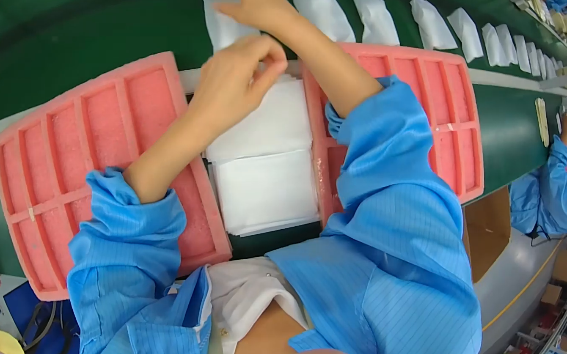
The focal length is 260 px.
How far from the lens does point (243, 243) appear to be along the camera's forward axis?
15.91 inches

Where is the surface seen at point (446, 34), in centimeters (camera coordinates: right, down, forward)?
(40.1, -33.1, 46.3)

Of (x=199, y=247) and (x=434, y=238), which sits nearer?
(x=434, y=238)

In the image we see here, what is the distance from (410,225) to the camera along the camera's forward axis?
230 mm

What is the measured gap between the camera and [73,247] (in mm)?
232

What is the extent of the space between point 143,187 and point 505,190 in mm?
1338

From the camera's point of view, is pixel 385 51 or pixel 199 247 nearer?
pixel 199 247

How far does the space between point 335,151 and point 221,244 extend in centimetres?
22.5

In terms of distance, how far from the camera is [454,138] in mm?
475

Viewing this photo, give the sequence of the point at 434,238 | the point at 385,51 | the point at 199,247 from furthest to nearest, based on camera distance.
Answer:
the point at 385,51, the point at 199,247, the point at 434,238

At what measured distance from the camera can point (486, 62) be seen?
21.73 inches

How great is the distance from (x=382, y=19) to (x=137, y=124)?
0.486 metres

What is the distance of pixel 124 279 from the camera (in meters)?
0.223

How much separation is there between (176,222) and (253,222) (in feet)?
0.399

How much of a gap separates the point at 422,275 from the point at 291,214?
0.242m

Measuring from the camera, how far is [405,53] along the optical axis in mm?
429

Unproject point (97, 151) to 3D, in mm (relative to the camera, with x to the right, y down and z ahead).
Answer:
(-290, -34, 327)

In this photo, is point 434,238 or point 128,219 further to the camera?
point 128,219

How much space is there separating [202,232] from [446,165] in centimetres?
48.8

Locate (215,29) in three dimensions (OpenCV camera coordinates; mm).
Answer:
(-110, -236, 358)

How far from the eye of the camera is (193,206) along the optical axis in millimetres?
367

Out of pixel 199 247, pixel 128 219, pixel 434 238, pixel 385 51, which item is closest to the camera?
pixel 434 238

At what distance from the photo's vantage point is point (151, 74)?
0.329 m
